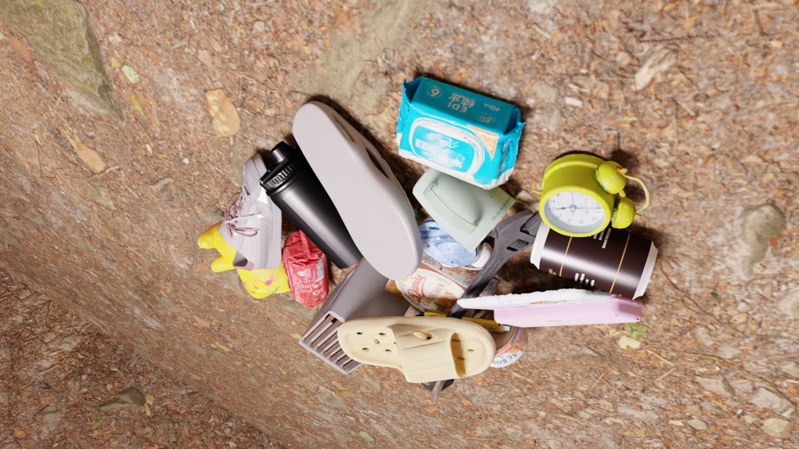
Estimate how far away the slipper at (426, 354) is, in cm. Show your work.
Edges: (340, 347), (495, 347)
Actual size parallel to the image plane ≈ 23.4 cm
Size in the image = 495 − 340 = 155 px
Focal length ≈ 570 px
Distance = focal length × actual size ÷ size in the image = 570 × 23.4 ÷ 155 = 86.1 cm
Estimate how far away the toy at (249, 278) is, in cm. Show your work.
Edges: (200, 235), (286, 292)
Actual size parallel to the image plane ≈ 20.0 cm
Size in the image = √((286 − 200)² + (292 − 235)²) = 103 px
Distance = focal length × actual size ÷ size in the image = 570 × 20.0 ÷ 103 = 110.7 cm
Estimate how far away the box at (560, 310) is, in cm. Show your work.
Edges: (462, 308), (636, 301)
Actual size parallel to the image plane ≈ 23.0 cm
Size in the image = √((636 − 462)² + (308 − 301)²) = 174 px
Distance = focal length × actual size ÷ size in the image = 570 × 23.0 ÷ 174 = 75.3 cm
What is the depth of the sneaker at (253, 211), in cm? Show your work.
Edges: (254, 154), (254, 269)
Actual size parallel to the image plane ≈ 18.8 cm
Size in the image = 269 − 154 = 115 px
Distance = focal length × actual size ÷ size in the image = 570 × 18.8 ÷ 115 = 93.2 cm
